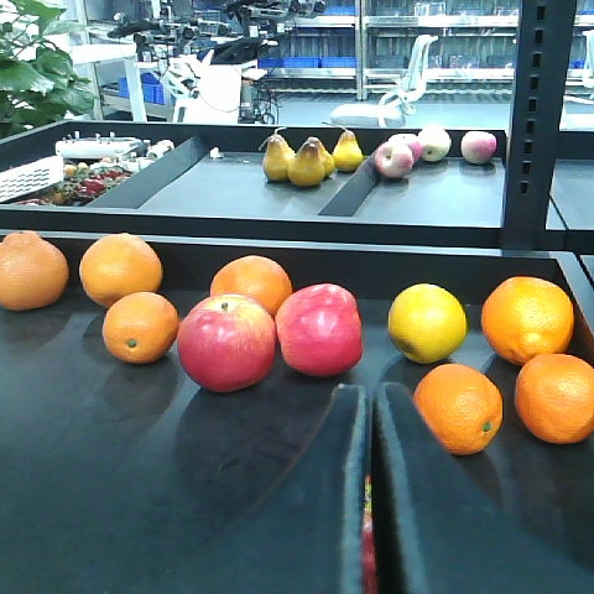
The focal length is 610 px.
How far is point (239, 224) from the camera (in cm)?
89.0
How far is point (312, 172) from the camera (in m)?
1.245
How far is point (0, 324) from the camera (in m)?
0.743
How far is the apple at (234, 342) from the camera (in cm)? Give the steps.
True size ≈ 9.1 cm
Edge pixels: (177, 342), (275, 342)
Apparent size = 275 − 177 = 98 px
Depth = focal length × true size / apparent size = 610 × 9.1 / 98 = 56.6 cm
